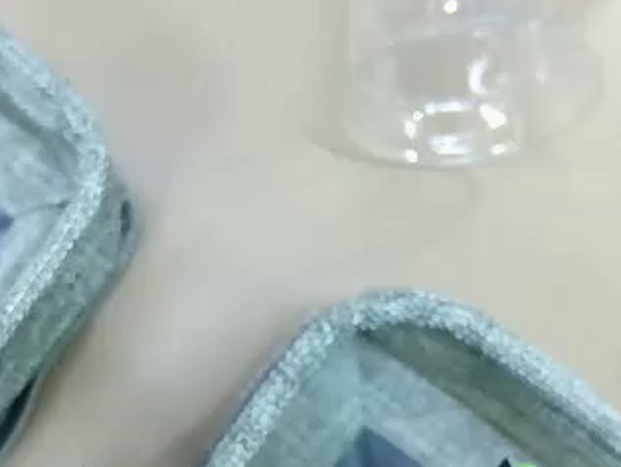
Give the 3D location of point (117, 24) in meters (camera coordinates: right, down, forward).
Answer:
(-0.072, -0.081, 0.264)

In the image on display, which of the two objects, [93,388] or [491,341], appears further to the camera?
[93,388]

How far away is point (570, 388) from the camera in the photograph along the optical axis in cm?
17.2

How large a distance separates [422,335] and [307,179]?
0.097 meters

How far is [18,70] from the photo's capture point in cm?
17.2

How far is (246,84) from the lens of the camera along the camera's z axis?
26.9 cm

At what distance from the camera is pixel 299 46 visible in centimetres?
27.6

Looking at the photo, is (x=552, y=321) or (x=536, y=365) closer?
(x=536, y=365)

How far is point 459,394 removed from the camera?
0.740ft

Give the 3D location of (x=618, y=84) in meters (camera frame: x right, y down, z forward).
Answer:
(0.139, -0.069, 0.304)

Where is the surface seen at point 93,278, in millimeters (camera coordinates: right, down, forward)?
(-60, 12, 195)

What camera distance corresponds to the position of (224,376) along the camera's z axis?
0.800 feet

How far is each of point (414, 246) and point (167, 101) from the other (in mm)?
105

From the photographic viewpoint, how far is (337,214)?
0.264m

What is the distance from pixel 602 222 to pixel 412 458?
0.127 m

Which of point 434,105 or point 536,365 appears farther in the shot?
point 434,105

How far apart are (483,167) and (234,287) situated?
109mm

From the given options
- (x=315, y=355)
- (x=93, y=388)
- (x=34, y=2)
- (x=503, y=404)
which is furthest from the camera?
(x=34, y=2)

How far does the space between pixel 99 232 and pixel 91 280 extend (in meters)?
0.019

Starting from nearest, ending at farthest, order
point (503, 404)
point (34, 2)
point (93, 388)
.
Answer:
point (503, 404) < point (93, 388) < point (34, 2)

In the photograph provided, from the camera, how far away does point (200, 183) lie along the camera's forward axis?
25.7cm

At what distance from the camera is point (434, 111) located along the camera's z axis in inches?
11.07

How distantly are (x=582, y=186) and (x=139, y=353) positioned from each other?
188 mm
